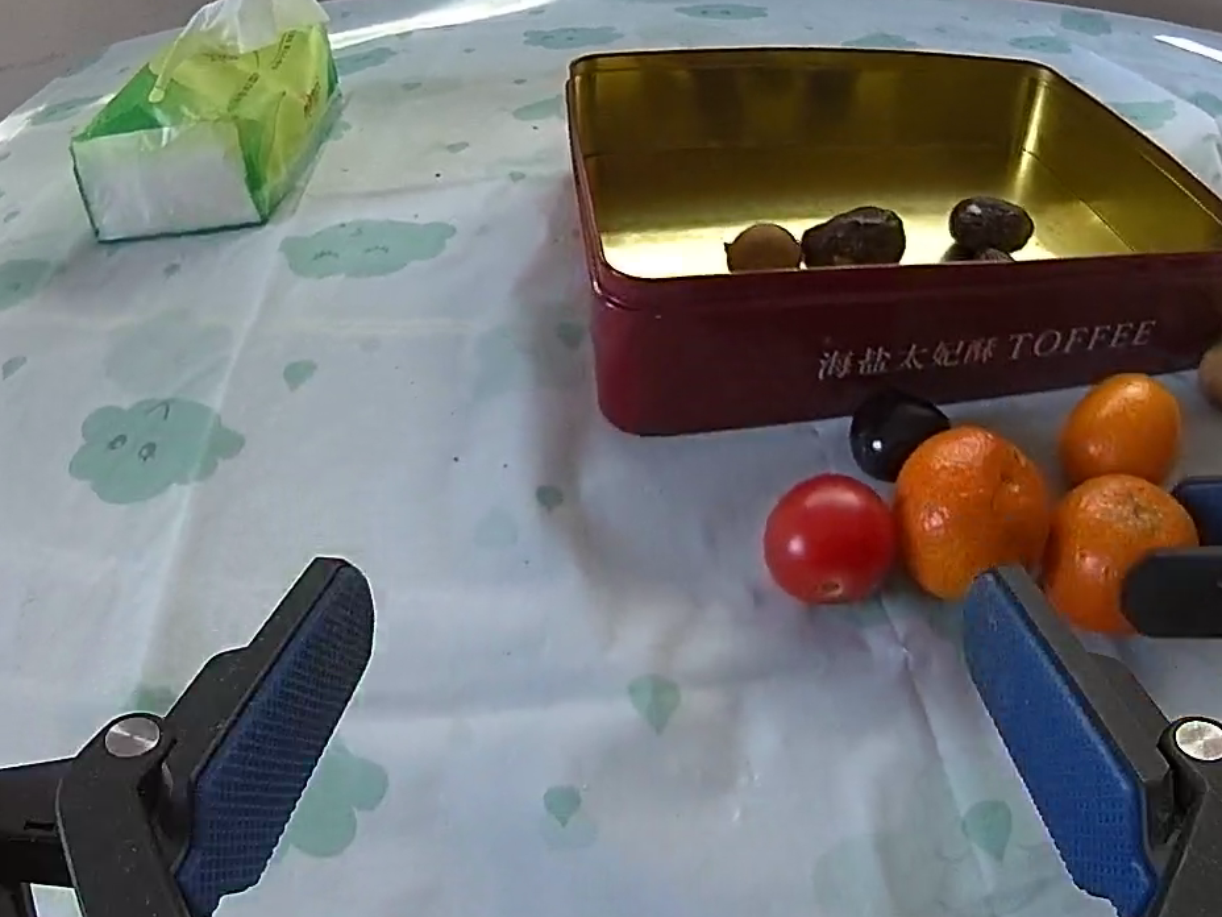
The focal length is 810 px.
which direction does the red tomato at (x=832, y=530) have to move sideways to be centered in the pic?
Left.
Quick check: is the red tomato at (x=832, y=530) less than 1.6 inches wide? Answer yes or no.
Yes.
